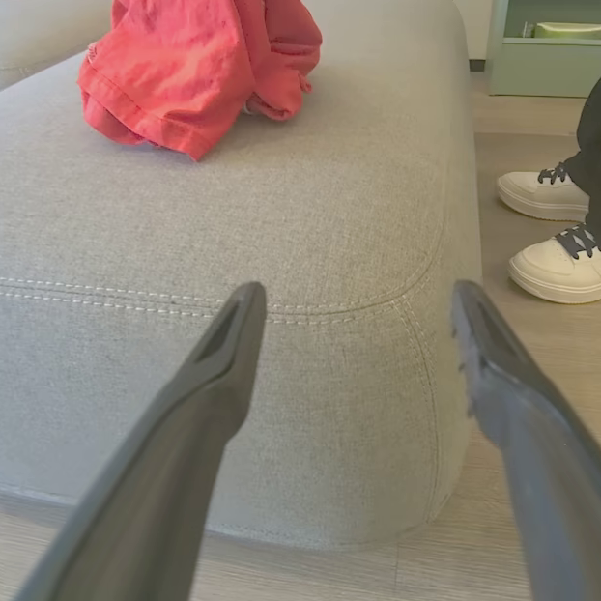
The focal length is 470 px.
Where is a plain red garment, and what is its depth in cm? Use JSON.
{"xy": [209, 46], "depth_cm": 32.1}
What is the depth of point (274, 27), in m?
0.351
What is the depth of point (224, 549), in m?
0.462
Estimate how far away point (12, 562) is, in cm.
45.0
